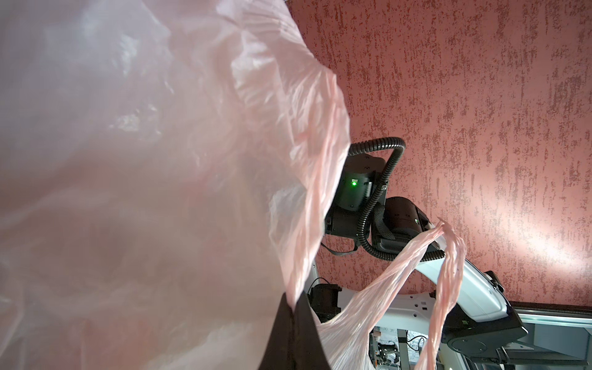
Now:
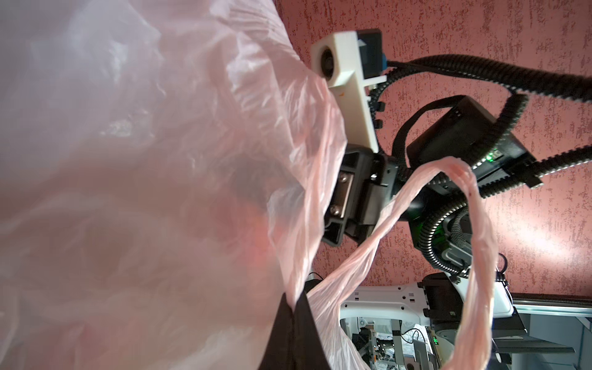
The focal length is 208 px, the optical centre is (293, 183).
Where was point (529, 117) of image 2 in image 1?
[543, 124]
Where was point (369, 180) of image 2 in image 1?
moved
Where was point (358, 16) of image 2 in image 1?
[369, 20]
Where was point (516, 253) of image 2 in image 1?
[527, 262]
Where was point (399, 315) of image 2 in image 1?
[410, 322]
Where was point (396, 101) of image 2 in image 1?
[407, 106]
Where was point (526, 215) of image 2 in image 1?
[538, 223]
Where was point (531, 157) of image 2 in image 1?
moved
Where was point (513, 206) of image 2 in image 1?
[524, 213]
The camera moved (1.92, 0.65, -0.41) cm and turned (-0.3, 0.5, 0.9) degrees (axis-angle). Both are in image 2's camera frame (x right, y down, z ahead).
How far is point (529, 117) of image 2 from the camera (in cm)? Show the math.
Same point in image 1: (543, 124)
Lens distortion: small
Without the rotation = (543, 124) rotated by (0.3, -0.5, -0.9) degrees = (538, 120)
Parallax in x = 538 - 529 = 9 px, too small to triangulate
Depth ≈ 53.9 cm
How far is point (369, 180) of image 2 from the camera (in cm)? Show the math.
Same point in image 1: it moved, so can't triangulate
Depth ≈ 14.4 cm
